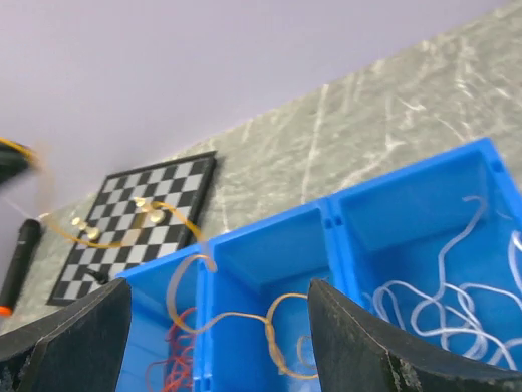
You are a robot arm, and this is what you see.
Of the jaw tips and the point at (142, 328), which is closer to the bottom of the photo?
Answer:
the point at (142, 328)
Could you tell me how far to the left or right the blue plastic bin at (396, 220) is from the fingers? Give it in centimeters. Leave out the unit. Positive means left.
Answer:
-17.9
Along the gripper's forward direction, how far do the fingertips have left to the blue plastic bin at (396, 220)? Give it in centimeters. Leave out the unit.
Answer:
20.7
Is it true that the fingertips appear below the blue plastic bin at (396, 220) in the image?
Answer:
yes
